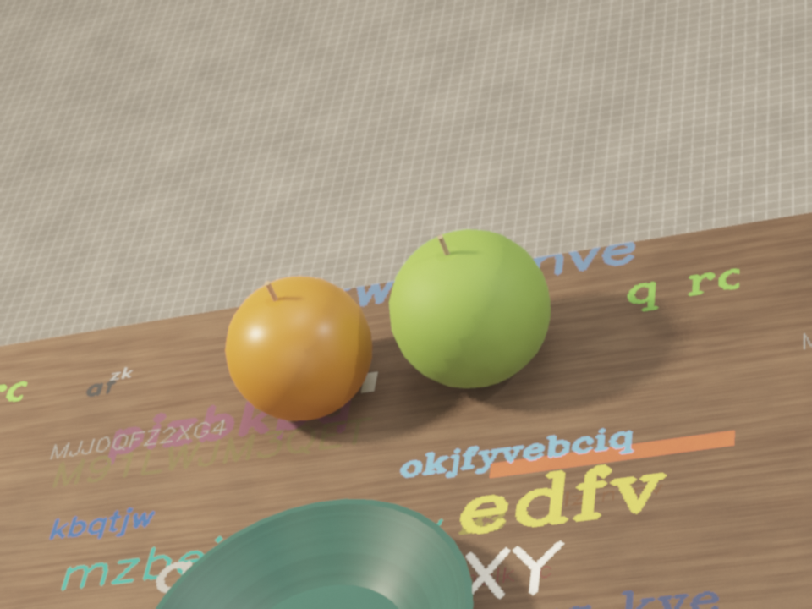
**Question:** How far off is the spot at pixel (303, 175) from whoever took this picture? Give it in metres.
**Answer:** 2.39

**Question:** From where this photo was taken, how far away is the spot at pixel (381, 128)? Give it in metres.
**Answer:** 2.41

**Question:** I'd like to know which is nearer the camera: the spot at pixel (455, 260) or the spot at pixel (407, 243).
**Answer:** spot at pixel (455, 260)

**Question:** Camera-to-spot at pixel (268, 580) range? Give it in metres.
**Answer:** 0.95

**Question:** So how far away from us is the spot at pixel (89, 78) in this picture? Give it in metres.
**Answer:** 2.69

**Question:** Can you tell how far the spot at pixel (459, 238) is from the camera? Give it in metres.
**Answer:** 0.99

**Question:** Estimate, in the real 3D scene, the distance from the spot at pixel (268, 580) to the spot at pixel (459, 238). Give it in metres.
**Answer:** 0.17

**Question:** Tell me how far it is between the spot at pixel (381, 128) and the spot at pixel (89, 78). Give it in metres.
**Answer:** 0.46

